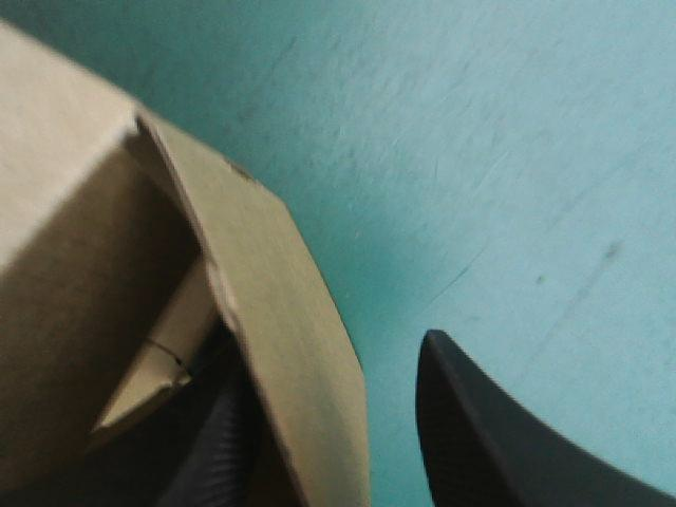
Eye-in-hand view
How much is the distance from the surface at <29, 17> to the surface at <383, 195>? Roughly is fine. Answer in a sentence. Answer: The distance of the surface at <29, 17> from the surface at <383, 195> is about 202mm.
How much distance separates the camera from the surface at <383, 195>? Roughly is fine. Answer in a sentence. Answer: Relative to the camera, the surface at <383, 195> sits at a depth of 262mm.
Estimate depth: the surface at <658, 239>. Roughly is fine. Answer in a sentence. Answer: Relative to the camera, the surface at <658, 239> sits at a depth of 257mm.
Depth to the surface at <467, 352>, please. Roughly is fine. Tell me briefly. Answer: The surface at <467, 352> sits 263mm from the camera.
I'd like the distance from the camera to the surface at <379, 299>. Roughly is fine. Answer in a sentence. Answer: Along the camera's viewing axis, the surface at <379, 299> is 264mm out.
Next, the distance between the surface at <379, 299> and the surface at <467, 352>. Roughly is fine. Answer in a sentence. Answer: The 3D distance between the surface at <379, 299> and the surface at <467, 352> comes to 51mm.
